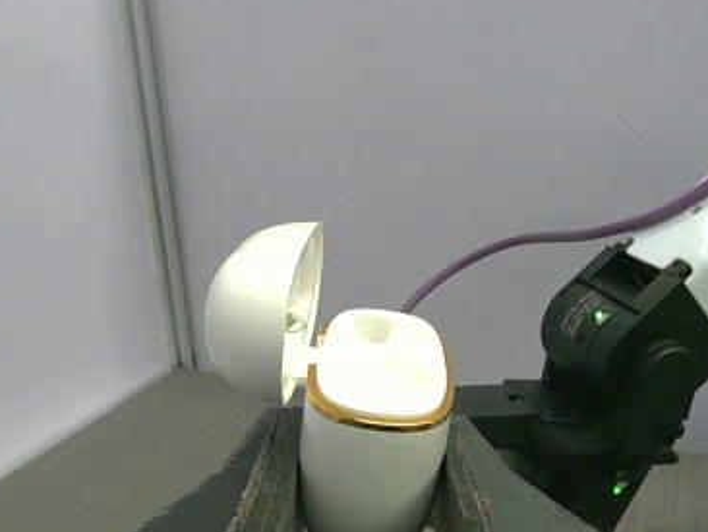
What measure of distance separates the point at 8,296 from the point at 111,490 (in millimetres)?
241

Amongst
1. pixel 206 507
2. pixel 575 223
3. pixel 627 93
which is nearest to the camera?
pixel 206 507

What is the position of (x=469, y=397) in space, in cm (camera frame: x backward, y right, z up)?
(-37.4, 5.8, -6.6)

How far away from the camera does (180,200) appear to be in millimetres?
1006

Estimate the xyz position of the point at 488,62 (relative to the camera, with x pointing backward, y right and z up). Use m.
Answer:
(-0.786, 0.137, 0.205)

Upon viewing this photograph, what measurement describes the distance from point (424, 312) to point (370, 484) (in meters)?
0.783

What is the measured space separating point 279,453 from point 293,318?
1.17 inches

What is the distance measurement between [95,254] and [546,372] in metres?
0.673

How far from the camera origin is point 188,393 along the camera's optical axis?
0.946 meters

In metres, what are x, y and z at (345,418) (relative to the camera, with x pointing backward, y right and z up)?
(-0.103, -0.001, -0.021)

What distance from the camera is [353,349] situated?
118 mm

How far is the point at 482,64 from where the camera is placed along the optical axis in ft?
2.590

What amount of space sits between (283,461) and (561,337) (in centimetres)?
29.1

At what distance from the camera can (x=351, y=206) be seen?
35.30 inches

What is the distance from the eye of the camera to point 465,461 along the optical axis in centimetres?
10.9

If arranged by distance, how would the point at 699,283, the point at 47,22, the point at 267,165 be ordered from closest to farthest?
the point at 699,283
the point at 47,22
the point at 267,165

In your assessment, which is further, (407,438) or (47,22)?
(47,22)

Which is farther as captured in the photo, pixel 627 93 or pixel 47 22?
pixel 47 22

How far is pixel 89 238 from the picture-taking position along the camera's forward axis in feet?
3.025

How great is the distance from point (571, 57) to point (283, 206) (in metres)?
0.377

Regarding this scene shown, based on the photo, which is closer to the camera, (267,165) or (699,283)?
(699,283)

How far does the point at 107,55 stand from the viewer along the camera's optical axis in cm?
92.5

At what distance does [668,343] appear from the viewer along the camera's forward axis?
0.345m
